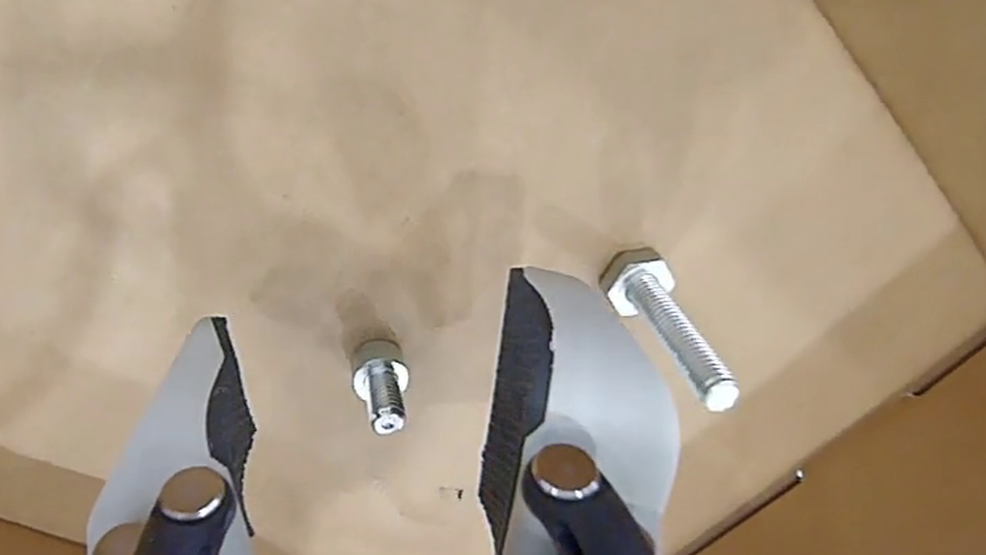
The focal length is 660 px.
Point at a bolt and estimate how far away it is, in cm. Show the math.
Pixel: (379, 385)
Edges: (380, 337), (380, 434)
Size in pixels = 434 − 337 = 97 px
True size ≈ 2.1 cm
Depth = focal length × true size ÷ size in pixels = 660 × 2.1 ÷ 97 = 14.3 cm
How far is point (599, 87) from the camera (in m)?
0.120
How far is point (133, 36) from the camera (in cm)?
10.6
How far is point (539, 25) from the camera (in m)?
0.113
